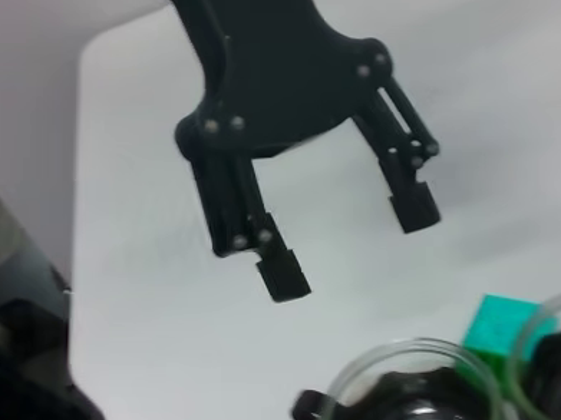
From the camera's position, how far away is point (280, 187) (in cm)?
55.6

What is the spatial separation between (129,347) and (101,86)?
302 mm

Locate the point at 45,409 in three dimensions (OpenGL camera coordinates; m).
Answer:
(-0.383, -0.326, -1.425)

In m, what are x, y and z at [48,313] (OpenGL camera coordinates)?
(-0.444, -0.198, -1.676)

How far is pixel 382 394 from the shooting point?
380mm

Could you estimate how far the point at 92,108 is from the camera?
0.713 m

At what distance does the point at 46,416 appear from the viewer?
1427 millimetres

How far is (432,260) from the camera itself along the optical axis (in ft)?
1.526

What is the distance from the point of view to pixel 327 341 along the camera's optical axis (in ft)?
1.477

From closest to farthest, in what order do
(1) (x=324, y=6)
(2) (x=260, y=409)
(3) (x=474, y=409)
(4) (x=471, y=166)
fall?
1. (3) (x=474, y=409)
2. (2) (x=260, y=409)
3. (4) (x=471, y=166)
4. (1) (x=324, y=6)

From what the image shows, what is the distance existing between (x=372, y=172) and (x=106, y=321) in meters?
0.185

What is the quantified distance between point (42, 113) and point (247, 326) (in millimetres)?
454

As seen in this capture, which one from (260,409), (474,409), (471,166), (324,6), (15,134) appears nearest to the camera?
(474,409)

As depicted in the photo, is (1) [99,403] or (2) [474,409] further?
(1) [99,403]

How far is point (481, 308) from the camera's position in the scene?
1.354ft

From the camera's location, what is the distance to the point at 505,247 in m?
0.453

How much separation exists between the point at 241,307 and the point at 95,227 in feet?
0.510

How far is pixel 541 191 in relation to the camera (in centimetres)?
47.2

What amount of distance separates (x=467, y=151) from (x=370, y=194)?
0.205 feet

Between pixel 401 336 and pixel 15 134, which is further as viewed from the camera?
pixel 15 134

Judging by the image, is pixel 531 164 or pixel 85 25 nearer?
pixel 531 164

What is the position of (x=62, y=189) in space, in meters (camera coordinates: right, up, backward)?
(-0.223, 0.020, -0.906)

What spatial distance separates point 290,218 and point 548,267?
0.163 meters
